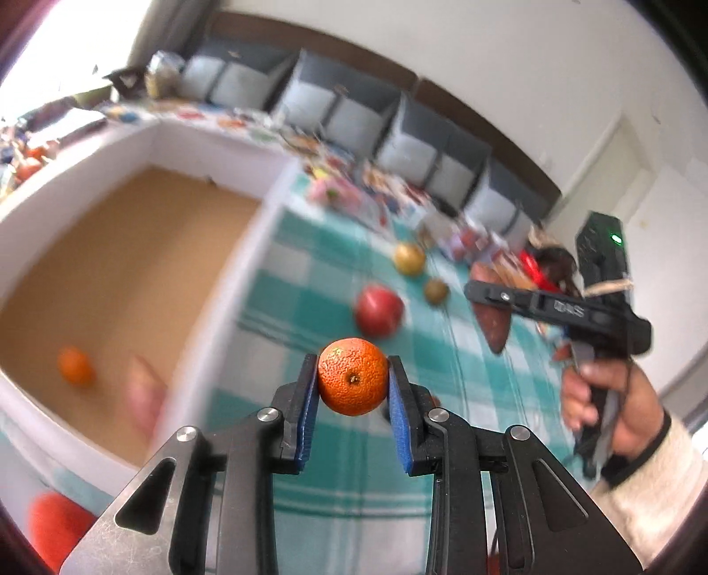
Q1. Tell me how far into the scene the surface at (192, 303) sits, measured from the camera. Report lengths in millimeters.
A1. about 264 mm

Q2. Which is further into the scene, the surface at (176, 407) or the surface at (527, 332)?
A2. the surface at (527, 332)

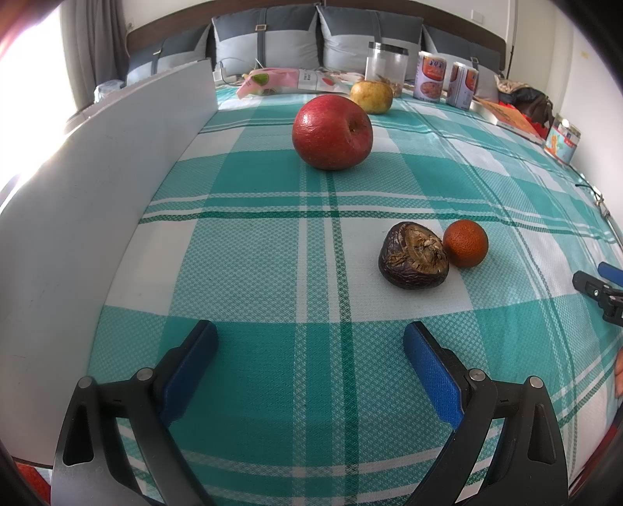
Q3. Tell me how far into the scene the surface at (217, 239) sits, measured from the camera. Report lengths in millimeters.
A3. about 151 mm

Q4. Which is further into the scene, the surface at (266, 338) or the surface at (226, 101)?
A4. the surface at (226, 101)

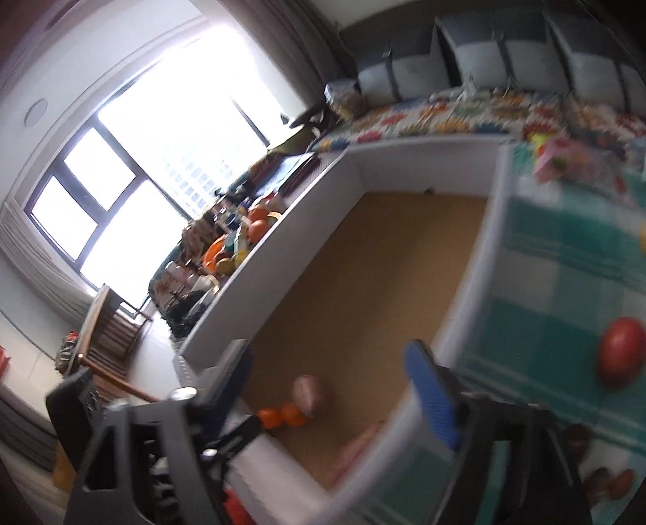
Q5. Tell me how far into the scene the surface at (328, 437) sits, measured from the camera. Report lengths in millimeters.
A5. about 223 mm

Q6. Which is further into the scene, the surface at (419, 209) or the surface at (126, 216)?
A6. the surface at (126, 216)

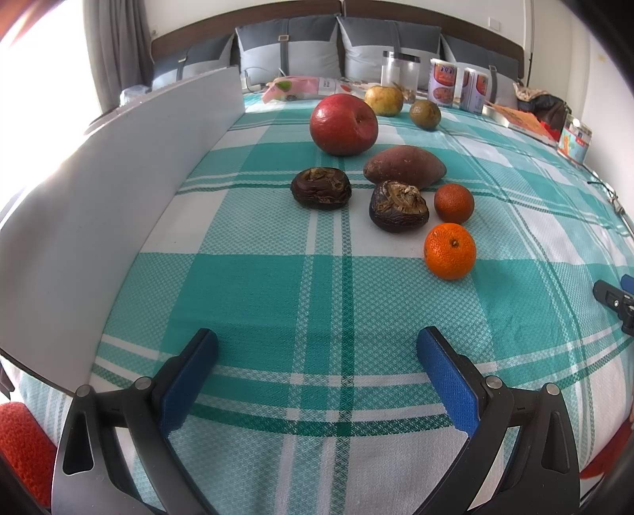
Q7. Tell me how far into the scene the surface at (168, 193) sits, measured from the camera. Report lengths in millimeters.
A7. about 196 mm

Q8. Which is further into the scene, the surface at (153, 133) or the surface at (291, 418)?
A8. the surface at (153, 133)

